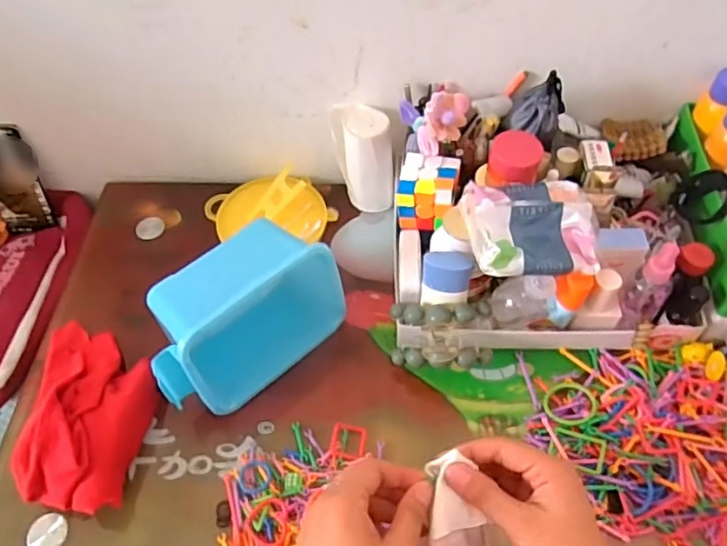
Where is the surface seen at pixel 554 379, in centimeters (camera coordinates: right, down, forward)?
(19.0, 10.6, 59.0)

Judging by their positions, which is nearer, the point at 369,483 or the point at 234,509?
the point at 369,483

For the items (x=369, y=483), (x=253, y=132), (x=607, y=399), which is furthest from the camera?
(x=253, y=132)

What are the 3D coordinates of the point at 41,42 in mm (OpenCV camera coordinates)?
(-342, -245, 631)

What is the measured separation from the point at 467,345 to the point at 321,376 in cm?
15.3

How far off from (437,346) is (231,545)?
25.1cm

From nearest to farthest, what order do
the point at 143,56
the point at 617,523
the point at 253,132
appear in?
the point at 617,523 → the point at 143,56 → the point at 253,132

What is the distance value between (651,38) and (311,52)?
0.336 meters

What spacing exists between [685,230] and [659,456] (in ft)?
0.764

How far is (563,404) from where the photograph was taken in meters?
0.571

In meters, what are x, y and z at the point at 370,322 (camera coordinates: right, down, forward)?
(0.008, 0.053, 0.639)

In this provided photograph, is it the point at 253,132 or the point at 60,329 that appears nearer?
the point at 60,329

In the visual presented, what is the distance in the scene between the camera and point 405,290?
22.46 inches

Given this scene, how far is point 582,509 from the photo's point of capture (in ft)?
1.200

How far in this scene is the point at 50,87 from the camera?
677 millimetres

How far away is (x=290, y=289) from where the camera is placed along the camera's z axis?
2.143 ft

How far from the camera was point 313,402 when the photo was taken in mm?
597

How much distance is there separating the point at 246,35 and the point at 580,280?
40.2 cm

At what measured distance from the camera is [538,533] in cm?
36.0

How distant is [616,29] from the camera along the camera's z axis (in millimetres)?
579

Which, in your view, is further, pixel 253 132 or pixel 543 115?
pixel 253 132

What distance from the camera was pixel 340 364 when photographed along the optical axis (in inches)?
24.36

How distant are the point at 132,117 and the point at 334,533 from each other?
1.810 feet
